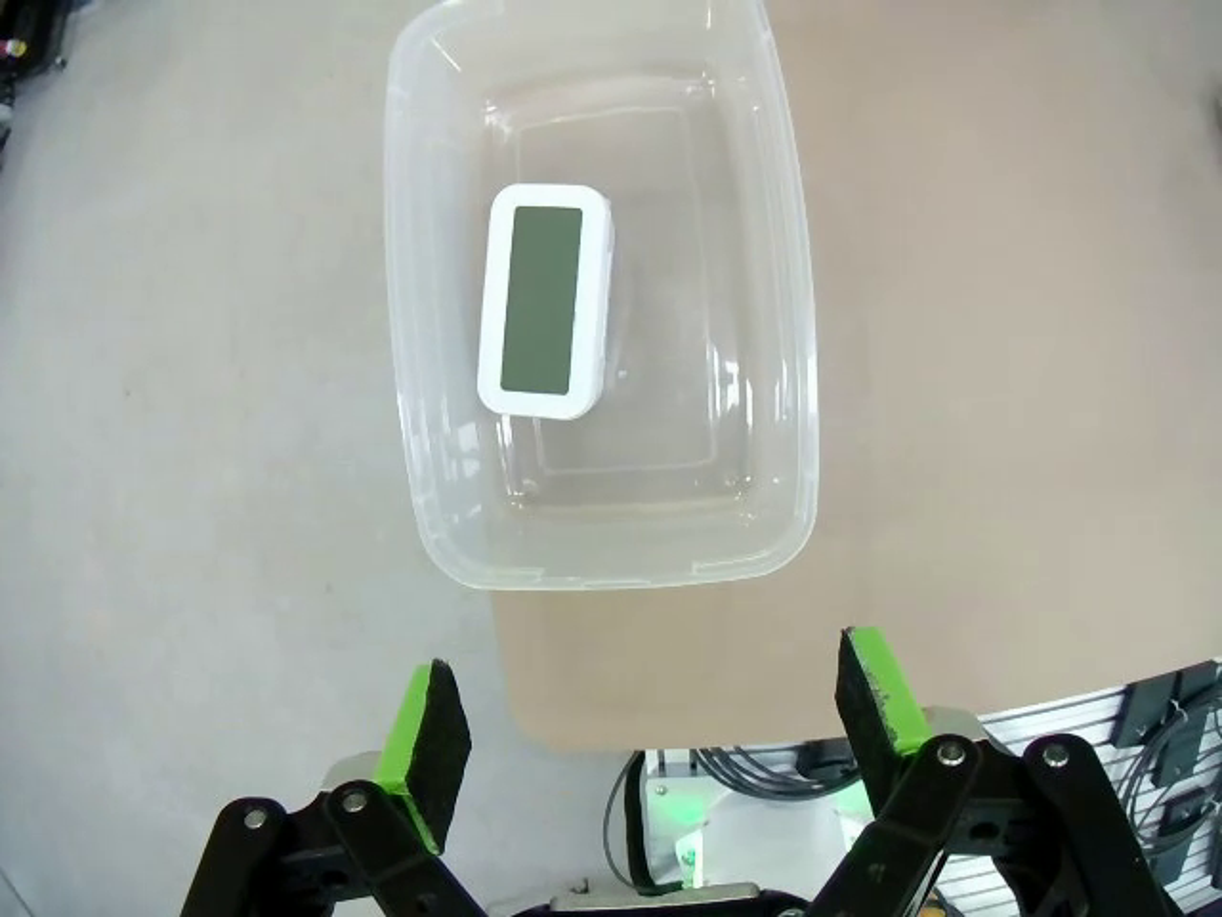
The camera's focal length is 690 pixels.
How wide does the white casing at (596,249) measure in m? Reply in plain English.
Maybe 0.073m.
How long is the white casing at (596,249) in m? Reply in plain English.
Roughly 0.136m.
